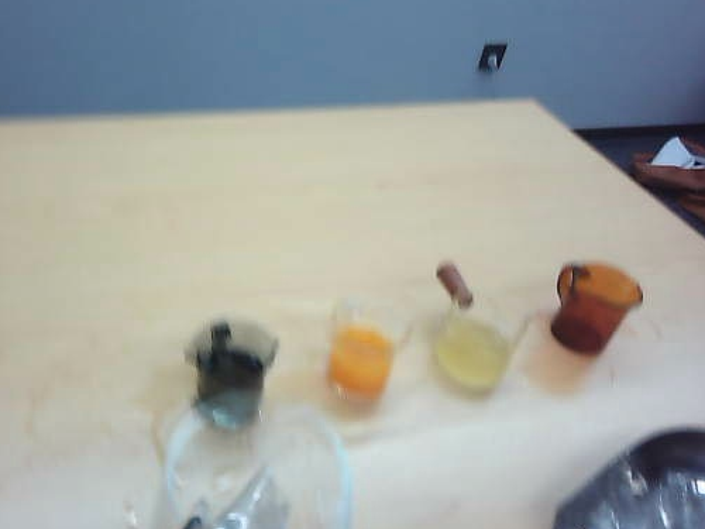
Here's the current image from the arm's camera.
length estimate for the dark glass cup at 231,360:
3.0 inches
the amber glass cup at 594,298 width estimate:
2.5 inches
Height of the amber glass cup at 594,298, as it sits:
2.5 inches
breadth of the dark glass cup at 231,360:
2.1 inches
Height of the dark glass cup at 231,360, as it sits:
2.1 inches
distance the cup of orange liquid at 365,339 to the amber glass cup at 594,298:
7.9 inches
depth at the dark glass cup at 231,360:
18.2 inches
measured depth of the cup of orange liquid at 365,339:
20.0 inches
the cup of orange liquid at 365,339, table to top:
1.7 inches
